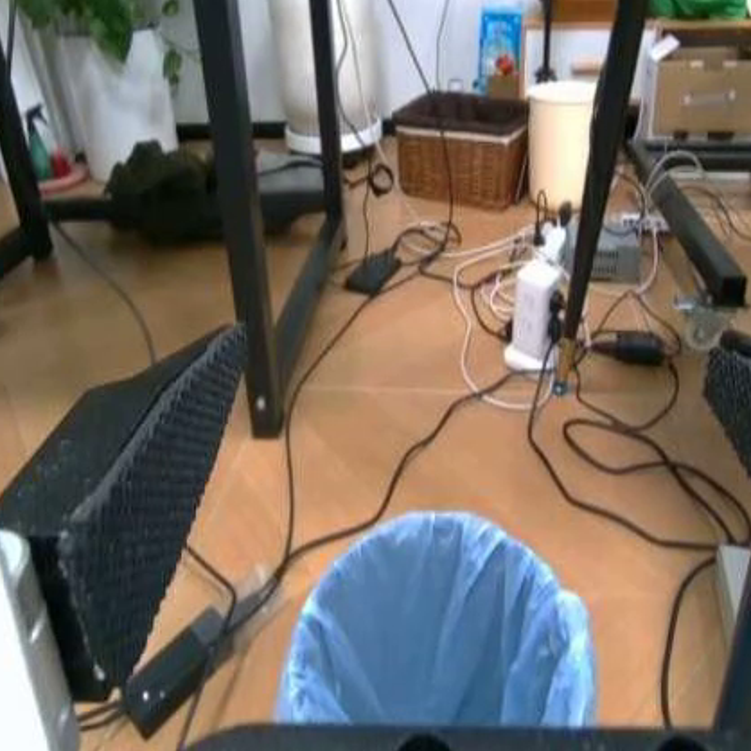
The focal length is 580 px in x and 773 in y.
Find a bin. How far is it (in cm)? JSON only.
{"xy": [439, 627], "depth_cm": 56.3}
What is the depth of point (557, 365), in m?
1.135
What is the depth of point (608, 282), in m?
1.472
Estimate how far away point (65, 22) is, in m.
2.039
